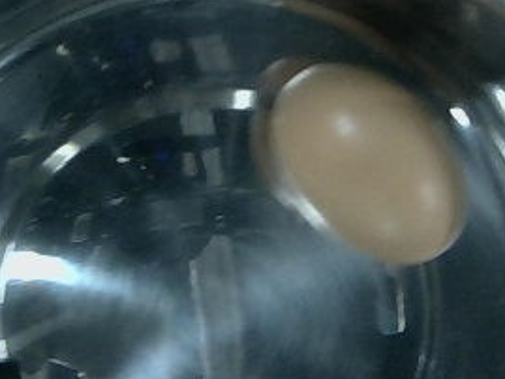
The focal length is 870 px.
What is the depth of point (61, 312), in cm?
25.0
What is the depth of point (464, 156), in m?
0.234
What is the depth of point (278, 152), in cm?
24.3
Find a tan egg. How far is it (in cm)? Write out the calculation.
Pixel: (359, 152)
Opposite edges: (275, 100), (462, 221)
Size in pixels = sqrt((462 - 275)^2 + (221 - 100)^2) = 223 px
Physical size: about 6.0 cm
Distance from the camera = focal length * physical size / size in pixels = 870 * 6.0 / 223 = 23.4 cm
